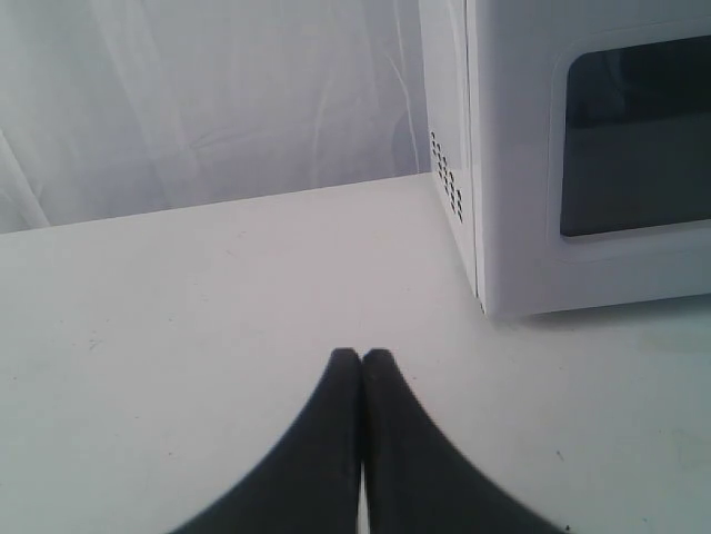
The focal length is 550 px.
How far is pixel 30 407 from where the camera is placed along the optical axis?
0.417m

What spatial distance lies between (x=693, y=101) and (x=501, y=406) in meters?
0.202

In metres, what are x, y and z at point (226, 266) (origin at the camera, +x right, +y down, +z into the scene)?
(-0.118, 0.022, 0.507)

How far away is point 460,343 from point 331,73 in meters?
0.335

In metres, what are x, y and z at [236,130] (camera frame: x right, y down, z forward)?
(-0.135, -0.128, 0.630)

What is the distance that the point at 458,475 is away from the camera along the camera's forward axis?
0.072m

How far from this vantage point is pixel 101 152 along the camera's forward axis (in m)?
0.652

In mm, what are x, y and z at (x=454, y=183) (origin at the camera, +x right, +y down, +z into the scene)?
(74, -43, 397)

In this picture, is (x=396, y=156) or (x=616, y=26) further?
(x=396, y=156)

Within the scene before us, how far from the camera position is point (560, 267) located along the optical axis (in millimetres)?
341

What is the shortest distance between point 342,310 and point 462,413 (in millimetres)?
127

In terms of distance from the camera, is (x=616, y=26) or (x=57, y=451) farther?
(x=57, y=451)

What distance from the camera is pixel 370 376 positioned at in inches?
4.00

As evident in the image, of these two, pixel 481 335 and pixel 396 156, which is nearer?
pixel 481 335

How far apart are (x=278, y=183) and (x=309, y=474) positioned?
0.619m

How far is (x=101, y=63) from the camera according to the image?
58.1 centimetres

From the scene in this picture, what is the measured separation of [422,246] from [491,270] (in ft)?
0.459

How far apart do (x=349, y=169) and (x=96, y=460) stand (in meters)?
0.408

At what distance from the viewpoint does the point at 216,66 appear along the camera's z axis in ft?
1.902

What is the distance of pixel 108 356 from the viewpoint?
17.44 inches

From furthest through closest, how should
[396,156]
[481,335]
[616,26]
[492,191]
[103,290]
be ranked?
[396,156] > [103,290] > [481,335] > [492,191] > [616,26]

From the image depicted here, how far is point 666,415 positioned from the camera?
0.328 meters

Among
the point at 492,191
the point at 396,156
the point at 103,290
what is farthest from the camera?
the point at 396,156
